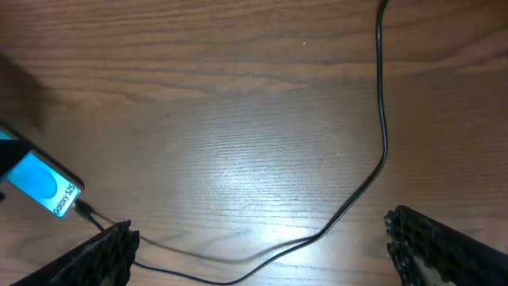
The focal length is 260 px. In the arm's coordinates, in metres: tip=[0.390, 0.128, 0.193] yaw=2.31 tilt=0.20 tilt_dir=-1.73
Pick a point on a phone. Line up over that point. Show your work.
Phone: pixel (37, 175)
Spot straight below the gripper: (275, 125)
Offset right in the image ~ -0.311 m
Offset up in the image ~ -0.075 m
Image right, in the arm's axes = (cos(yaw), sin(yaw)) = (cos(2.31), sin(2.31)) = (-0.674, 0.739)
Image up, in the arm's axes = (-sin(yaw), cos(yaw)) = (-0.739, -0.674)
Move = offset right * image right + offset up * image up = -0.311 * (-0.674, 0.739) + (-0.075) * (-0.739, -0.674) = (0.265, -0.179) m
Goal = tip + move = (0.390, 0.128) + (0.265, -0.179) = (0.655, -0.051) m
Distance to move = sqrt(0.265**2 + (-0.179)**2) = 0.320 m
Lined up before moving (within 0.02 m)? 0.320 >= 0.02, so no
